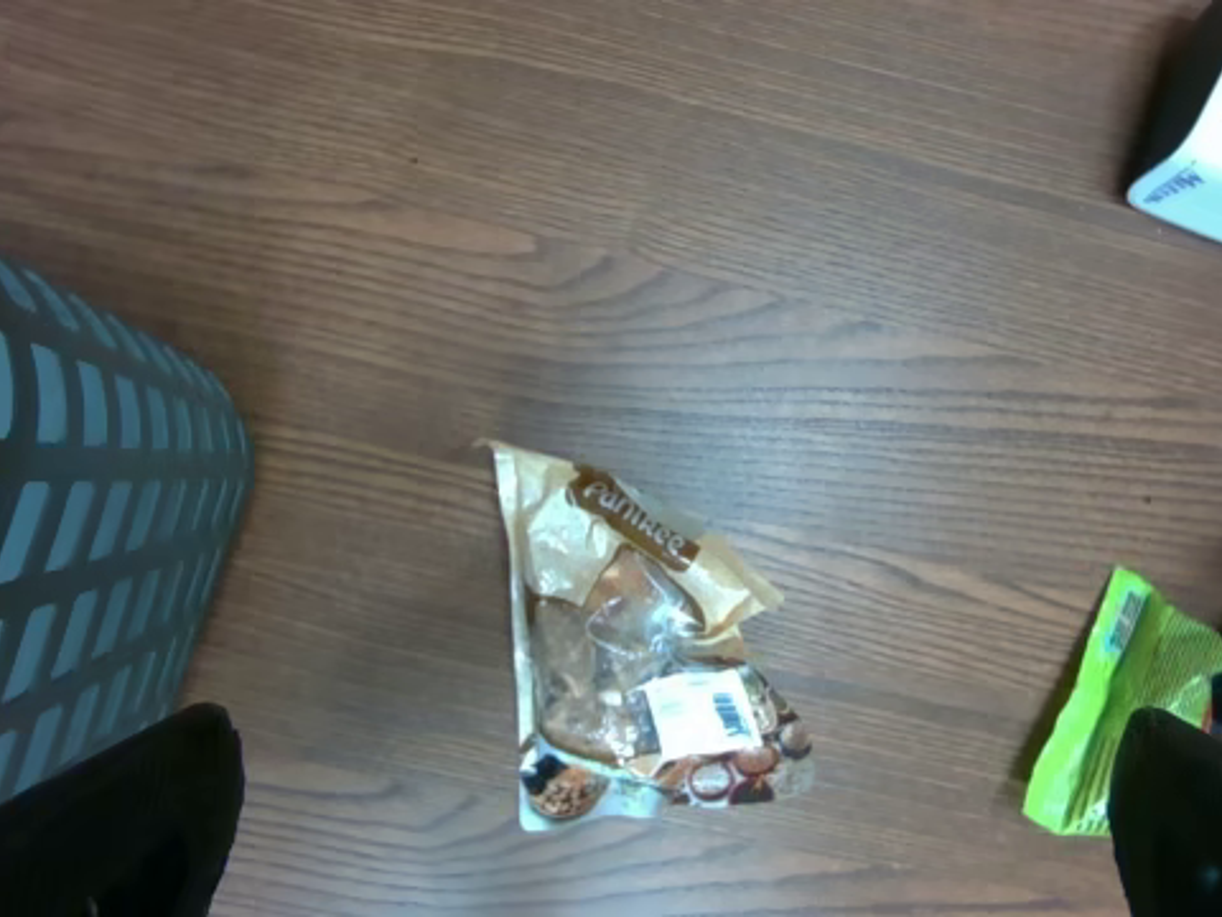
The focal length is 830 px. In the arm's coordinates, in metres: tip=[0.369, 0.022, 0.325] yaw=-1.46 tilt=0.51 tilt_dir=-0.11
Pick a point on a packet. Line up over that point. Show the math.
Packet: at (658, 727)
Going straight down, the gripper lands at: (586, 554)
Gap right in the picture ≈ 0.034 m
Gap up in the picture ≈ -0.080 m
Picture right, in the arm's axes = (cos(yaw), sin(yaw)) = (cos(-1.46), sin(-1.46)) = (0.111, -0.994)
Picture up, in the arm's axes = (-sin(yaw), cos(yaw)) = (0.994, 0.111)
Move = gap right × picture right + gap up × picture up = 0.034 × (0.111, -0.994) + (-0.080) × (0.994, 0.111) = (-0.076, -0.043) m
New position = tip + move = (0.369, 0.022) + (-0.076, -0.043) = (0.293, -0.021) m
Distance to move = √((-0.076)² + (-0.043)²) = 0.087 m
Lined up to begin with (within 0.02 m)? 0.087 ≥ 0.02, so no
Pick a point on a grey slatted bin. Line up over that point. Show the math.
Grey slatted bin: at (47, 441)
Going straight down, the gripper lands at: (586, 554)
Gap right in the picture ≈ -0.143 m
Gap up in the picture ≈ 0.041 m
Picture right, in the arm's axes = (cos(yaw), sin(yaw)) = (cos(-1.46), sin(-1.46)) = (0.111, -0.994)
Picture up, in the arm's axes = (-sin(yaw), cos(yaw)) = (0.994, 0.111)
Move = gap right × picture right + gap up × picture up = -0.143 × (0.111, -0.994) + 0.041 × (0.994, 0.111) = (0.025, 0.147) m
New position = tip + move = (0.369, 0.022) + (0.025, 0.147) = (0.394, 0.169) m
Distance to move = √(0.025² + 0.147²) = 0.149 m
Lined up to begin with (within 0.02 m)? 0.149 ≥ 0.02, so no
